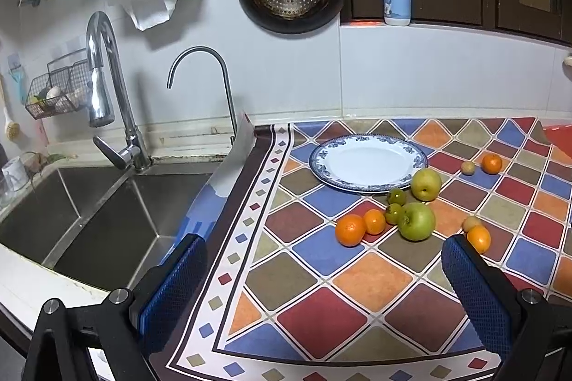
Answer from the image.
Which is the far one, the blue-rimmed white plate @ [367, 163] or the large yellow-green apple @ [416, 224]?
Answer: The blue-rimmed white plate.
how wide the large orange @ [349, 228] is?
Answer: About 0.038 m.
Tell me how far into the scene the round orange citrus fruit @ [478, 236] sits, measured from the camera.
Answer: About 0.307 m.
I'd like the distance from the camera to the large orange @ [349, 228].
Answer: About 0.336 m.
